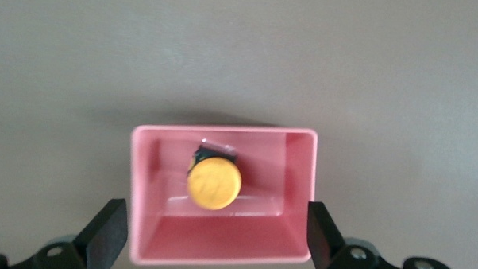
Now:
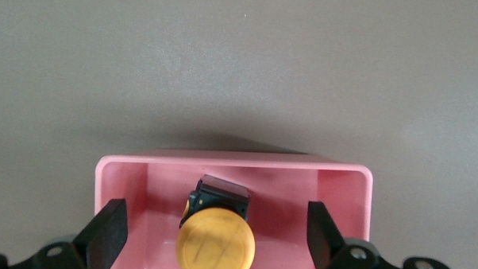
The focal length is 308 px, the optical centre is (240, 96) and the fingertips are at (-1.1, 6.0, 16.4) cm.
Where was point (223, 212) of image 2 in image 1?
[219, 160]
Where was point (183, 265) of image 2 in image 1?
[193, 195]
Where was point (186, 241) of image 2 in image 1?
[194, 179]
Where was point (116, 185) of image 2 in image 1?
[145, 147]
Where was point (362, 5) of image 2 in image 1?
[318, 14]
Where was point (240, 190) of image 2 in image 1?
[229, 150]
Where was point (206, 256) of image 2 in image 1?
[209, 188]
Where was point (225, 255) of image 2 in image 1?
[221, 187]
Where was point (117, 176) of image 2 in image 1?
[146, 141]
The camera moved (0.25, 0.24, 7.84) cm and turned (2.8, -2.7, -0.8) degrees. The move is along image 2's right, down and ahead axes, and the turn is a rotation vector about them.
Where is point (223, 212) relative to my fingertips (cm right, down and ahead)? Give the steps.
In image 1: (219, 160)
Lens distortion: small
Without the rotation = (219, 160) rotated by (-2.8, 2.7, 0.8) degrees = (232, 176)
Parallax in y = 176 - 212 = -36 px
Pixels from centre = 176 - 96 = 80 px
Depth = (focal length * move down - pixels from centre * move ahead) / parallax = (308 * 0.24 - 80 * 7.84) / (-36) = (73.92 - 627.2) / (-36) = -553.28 / (-36) = 15.4 cm
Right of the camera = (x - centre x) * depth / focal length = (223 - 240) * 15.4 / 308 = -0.9 cm
Down from the camera = (y - centre y) * depth / focal length = (212 - 96) * 15.4 / 308 = 5.8 cm
From the fingertips = (right, down, depth) - fingertips = (-0.9, 5.8, 15.4) - (-1.1, 6.0, 16.4) = (0.2, -0.2, -1.0) cm
Between the fingers? yes
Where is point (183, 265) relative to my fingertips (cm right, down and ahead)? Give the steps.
In image 1: (193, 195)
Lens distortion: small
Without the rotation = (193, 195) rotated by (-2.8, 2.7, 0.8) degrees = (206, 211)
Parallax in y = 211 - 265 = -54 px
Pixels from centre = 211 - 96 = 115 px
Depth = (focal length * move down - pixels from centre * move ahead) / parallax = (308 * 0.24 - 115 * 7.84) / (-54) = (73.92 - 901.6) / (-54) = -827.68 / (-54) = 15.3 cm
Right of the camera = (x - centre x) * depth / focal length = (183 - 240) * 15.3 / 308 = -2.8 cm
Down from the camera = (y - centre y) * depth / focal length = (265 - 96) * 15.3 / 308 = 8.4 cm
From the fingertips = (right, down, depth) - fingertips = (-2.8, 8.4, 15.3) - (-1.1, 6.0, 16.4) = (-1.7, 2.4, -1.1) cm
Between the fingers? no
